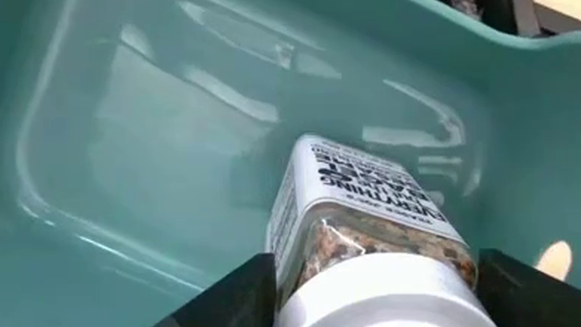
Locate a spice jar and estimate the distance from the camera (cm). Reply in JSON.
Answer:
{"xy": [372, 292], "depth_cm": 7.6}

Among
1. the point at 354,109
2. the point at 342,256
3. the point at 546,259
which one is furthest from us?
the point at 354,109

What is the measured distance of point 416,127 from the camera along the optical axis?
191 millimetres

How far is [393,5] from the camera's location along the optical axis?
5.89 inches

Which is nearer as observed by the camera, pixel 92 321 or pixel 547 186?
pixel 547 186

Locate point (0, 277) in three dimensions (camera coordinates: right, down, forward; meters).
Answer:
(-0.101, 0.040, 0.174)

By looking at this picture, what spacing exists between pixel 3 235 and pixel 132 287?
52 millimetres

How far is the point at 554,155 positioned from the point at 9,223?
0.20 m

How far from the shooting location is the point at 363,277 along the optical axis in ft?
0.26

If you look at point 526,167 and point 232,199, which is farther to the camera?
point 232,199

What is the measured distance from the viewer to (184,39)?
19.8cm

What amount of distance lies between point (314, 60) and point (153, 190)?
0.09 metres

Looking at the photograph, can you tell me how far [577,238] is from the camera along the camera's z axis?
0.12 meters

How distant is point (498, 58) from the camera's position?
0.483ft

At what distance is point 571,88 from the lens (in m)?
0.13

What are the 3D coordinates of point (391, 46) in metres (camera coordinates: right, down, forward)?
(0.038, -0.044, 0.181)

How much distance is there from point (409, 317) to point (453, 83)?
0.420ft

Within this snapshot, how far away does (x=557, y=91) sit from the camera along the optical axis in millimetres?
134
